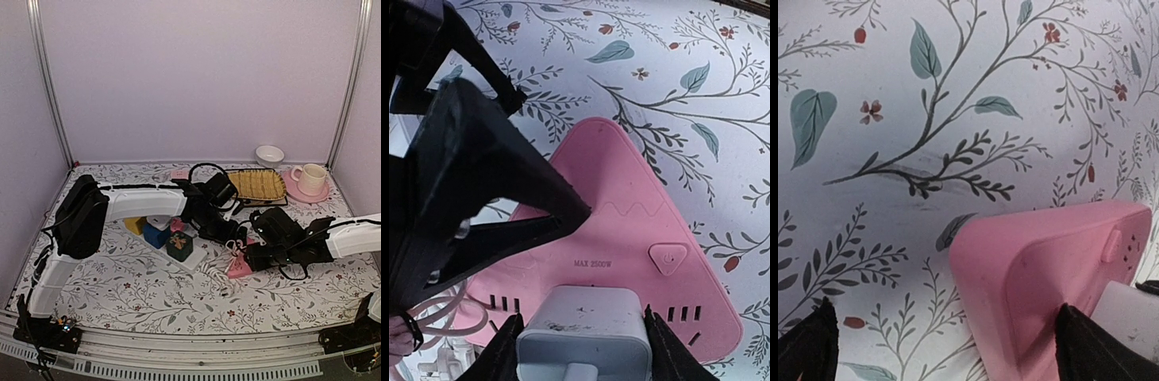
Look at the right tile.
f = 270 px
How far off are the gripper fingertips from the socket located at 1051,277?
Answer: 4.2 cm.
